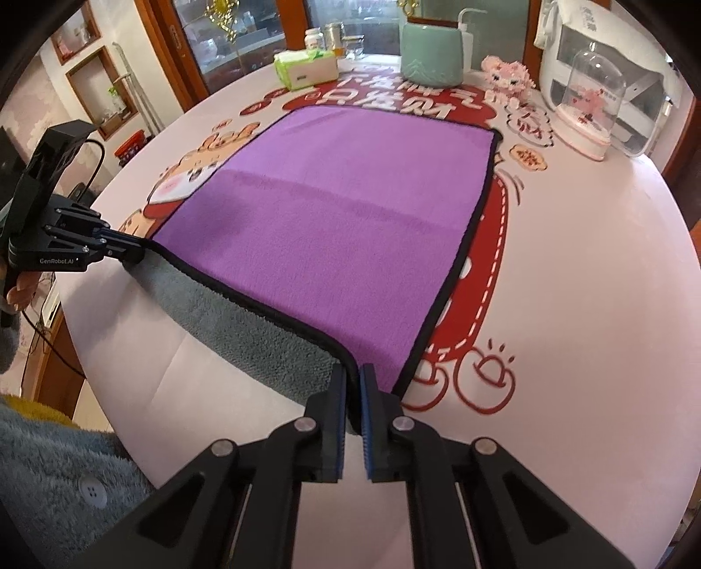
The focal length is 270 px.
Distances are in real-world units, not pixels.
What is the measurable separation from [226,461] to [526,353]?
0.18 metres

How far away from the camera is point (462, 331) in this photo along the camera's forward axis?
161 mm

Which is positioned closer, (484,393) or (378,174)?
(484,393)

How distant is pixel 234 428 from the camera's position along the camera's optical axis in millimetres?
149

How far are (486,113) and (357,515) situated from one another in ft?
1.58

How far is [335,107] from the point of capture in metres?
0.31

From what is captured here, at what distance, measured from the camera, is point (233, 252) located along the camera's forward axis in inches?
8.14

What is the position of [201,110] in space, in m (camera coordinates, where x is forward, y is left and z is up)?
(0.441, 0.354, 0.451)

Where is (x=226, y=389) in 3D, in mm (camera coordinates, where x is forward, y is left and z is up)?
(161, 85, -61)

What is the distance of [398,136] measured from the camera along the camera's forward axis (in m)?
0.26

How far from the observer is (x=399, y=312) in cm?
16.8

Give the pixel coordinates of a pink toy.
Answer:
[508,77]

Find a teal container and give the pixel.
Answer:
(432, 53)

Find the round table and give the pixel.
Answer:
(592,285)

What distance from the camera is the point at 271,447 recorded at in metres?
0.06

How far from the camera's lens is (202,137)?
0.35 meters

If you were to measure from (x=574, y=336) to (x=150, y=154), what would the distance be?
719mm

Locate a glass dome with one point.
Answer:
(592, 105)

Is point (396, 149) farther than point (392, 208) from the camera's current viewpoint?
Yes

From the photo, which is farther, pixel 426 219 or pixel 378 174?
pixel 378 174

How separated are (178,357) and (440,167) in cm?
28.5

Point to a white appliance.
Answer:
(622, 66)

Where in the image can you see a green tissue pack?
(306,68)
